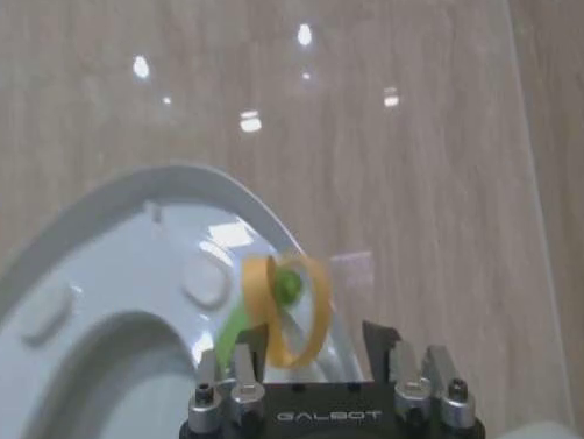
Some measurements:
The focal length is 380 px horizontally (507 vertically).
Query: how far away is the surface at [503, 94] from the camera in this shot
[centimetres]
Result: Roughly 67.9 cm.
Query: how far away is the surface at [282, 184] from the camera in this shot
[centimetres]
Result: Roughly 70.1 cm.
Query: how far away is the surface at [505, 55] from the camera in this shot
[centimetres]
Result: Roughly 68.7 cm.
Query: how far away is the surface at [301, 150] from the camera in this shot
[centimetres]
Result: Roughly 70.5 cm.
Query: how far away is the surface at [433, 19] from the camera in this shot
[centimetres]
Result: Roughly 71.2 cm.
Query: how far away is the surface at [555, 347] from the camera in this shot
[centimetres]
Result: Roughly 61.9 cm.
